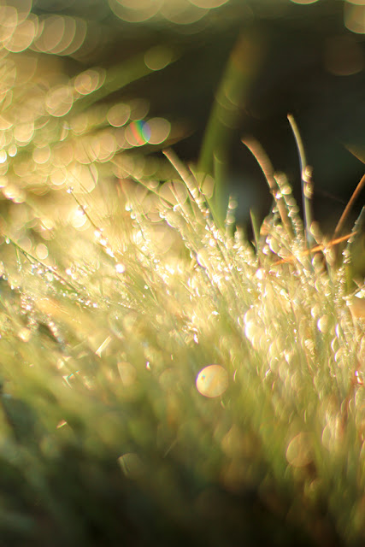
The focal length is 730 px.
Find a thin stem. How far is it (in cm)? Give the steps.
Position in the image: (304, 179)
Edge pixels: (289, 114), (313, 242)
Apparent size = sqrt((313 - 289)^2 + (242 - 114)^2) = 130 px
Physical size ≈ 3.2 cm
Depth = focal length * physical size / apparent size = 730 * 3.2 / 130 = 18.0 cm
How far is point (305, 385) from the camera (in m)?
0.137
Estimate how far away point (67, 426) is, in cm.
13.6
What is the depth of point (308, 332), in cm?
15.2
